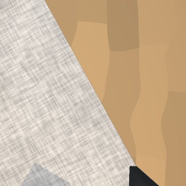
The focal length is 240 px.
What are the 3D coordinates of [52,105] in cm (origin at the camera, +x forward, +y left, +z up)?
(29.0, 5.0, -1.5)

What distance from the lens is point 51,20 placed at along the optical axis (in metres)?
0.285

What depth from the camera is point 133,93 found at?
305mm

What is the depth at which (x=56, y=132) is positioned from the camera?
0.958 ft

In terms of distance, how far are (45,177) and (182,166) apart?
0.564 ft

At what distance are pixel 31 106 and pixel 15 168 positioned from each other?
78mm

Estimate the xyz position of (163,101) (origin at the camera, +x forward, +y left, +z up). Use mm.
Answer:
(311, -86, -10)

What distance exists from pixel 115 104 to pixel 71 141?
7.1 centimetres

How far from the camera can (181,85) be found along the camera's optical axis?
1.027 feet

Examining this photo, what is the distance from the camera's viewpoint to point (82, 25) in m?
0.291

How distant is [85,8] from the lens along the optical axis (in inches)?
11.46

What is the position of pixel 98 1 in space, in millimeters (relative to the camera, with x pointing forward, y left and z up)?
(293, -7, 109)

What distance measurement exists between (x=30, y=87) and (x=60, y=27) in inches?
3.18

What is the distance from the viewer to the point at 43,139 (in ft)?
0.952

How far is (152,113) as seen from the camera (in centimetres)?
30.9

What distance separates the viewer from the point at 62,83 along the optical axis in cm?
29.0
